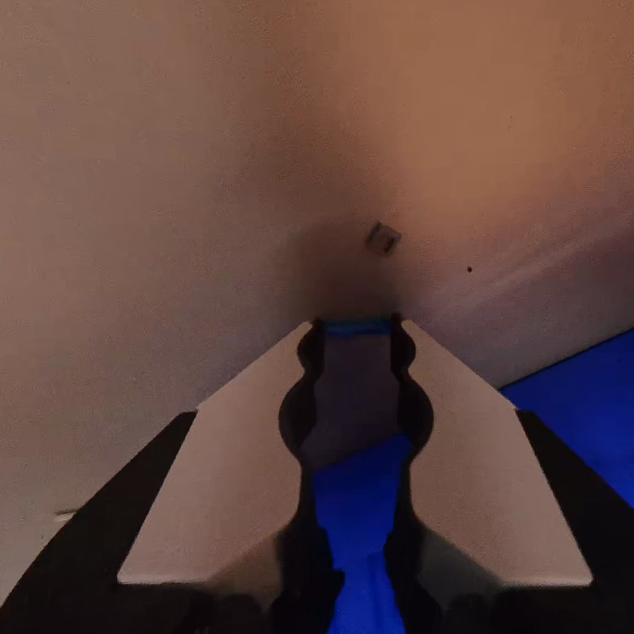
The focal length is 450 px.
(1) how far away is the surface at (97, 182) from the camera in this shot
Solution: Approximately 12.8 centimeters.
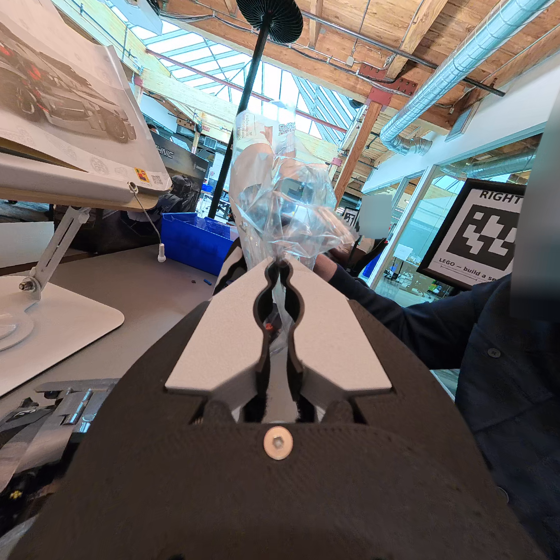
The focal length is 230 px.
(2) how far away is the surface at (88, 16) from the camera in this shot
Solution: Approximately 446.3 centimeters.
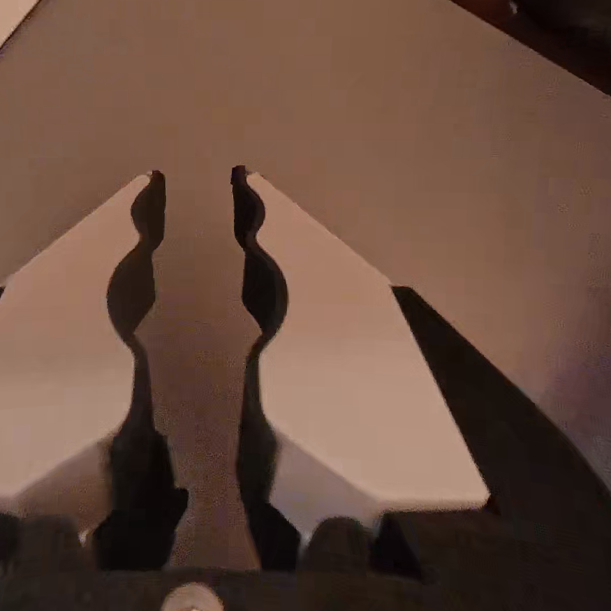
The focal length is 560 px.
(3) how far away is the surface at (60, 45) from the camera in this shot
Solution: Approximately 18.5 centimeters.
